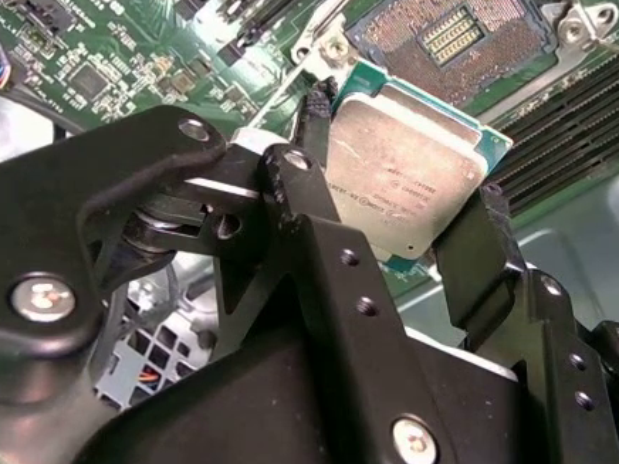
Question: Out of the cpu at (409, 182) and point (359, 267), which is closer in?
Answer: Point (359, 267) is nearer the lens.

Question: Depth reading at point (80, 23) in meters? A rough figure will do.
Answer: Somewhere near 0.21 m.

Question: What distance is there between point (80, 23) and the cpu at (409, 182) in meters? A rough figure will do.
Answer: Looks like 0.14 m.

